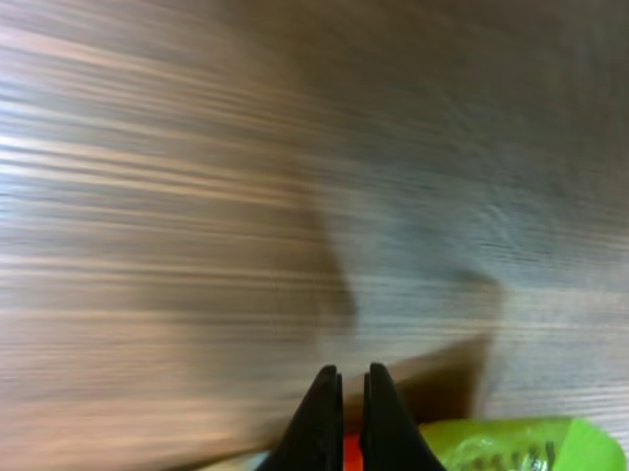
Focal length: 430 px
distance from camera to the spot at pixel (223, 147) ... 66 millimetres
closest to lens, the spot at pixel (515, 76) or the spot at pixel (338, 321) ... The spot at pixel (515, 76)
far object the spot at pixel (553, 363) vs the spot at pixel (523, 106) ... The spot at pixel (553, 363)
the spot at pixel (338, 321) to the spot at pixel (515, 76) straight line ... 61 millimetres
